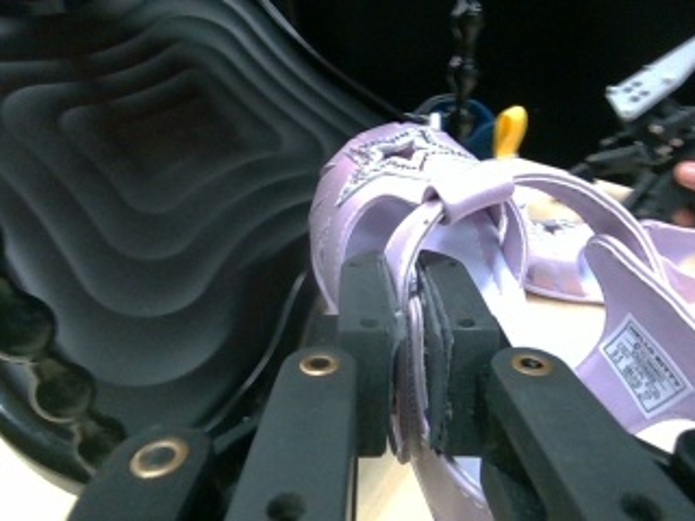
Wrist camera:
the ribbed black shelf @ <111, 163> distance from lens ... 24.7 cm
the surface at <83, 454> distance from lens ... 15.4 cm
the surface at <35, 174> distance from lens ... 23.0 cm
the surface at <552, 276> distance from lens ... 35.4 cm
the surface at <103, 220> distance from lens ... 22.7 cm
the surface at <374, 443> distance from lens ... 8.0 cm
